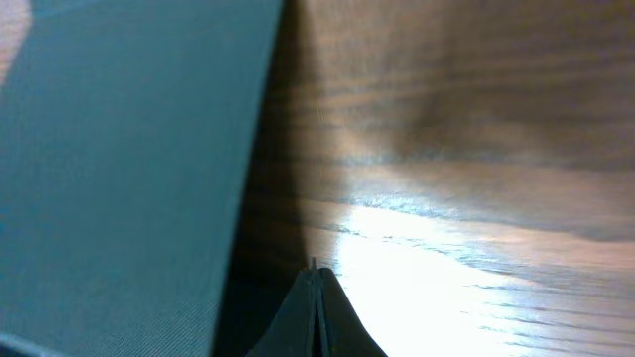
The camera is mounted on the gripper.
Depth ordering question: the point at (387, 45) in front of the point at (288, 234) relative to the camera? Reply YES or NO. -> YES
Can you measure the point at (20, 34) to the point at (336, 319)? Give it in mm. No need to be exact. -> 289
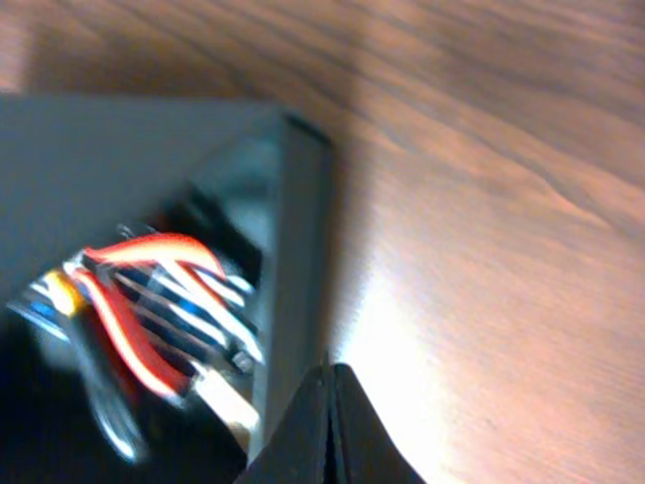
Depth ordering question: the point at (89, 58) in front of the point at (382, 451) relative to the camera? Reply YES or NO. -> NO
Can you measure the point at (264, 200) to the point at (113, 196)? Give it in mm. No need to be exact. -> 105
